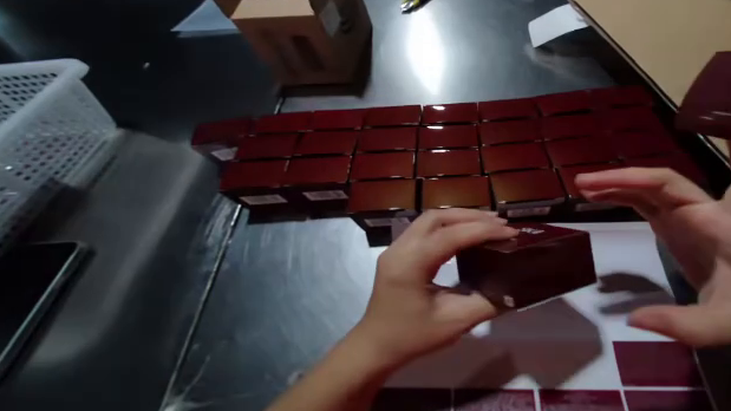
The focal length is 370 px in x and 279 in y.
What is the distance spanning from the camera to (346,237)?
40.8 cm

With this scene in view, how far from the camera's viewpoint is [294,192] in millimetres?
398

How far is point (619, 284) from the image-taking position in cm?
29.8

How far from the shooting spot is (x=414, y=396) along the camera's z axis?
308mm

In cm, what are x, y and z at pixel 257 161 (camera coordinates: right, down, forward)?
(-10.8, -6.3, 42.3)

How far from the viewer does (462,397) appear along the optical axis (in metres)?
0.298

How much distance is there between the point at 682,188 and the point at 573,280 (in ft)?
0.309

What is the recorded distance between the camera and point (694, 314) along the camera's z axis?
145mm

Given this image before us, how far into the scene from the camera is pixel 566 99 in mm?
355

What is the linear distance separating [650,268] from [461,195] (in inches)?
7.55

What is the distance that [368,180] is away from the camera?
14.44 inches

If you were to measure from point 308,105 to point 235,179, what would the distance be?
20.8cm

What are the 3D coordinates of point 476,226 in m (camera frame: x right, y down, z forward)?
(0.063, 0.017, 0.211)

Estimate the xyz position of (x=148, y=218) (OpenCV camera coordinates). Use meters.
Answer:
(-0.296, 0.018, 0.636)

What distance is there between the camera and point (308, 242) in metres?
0.418
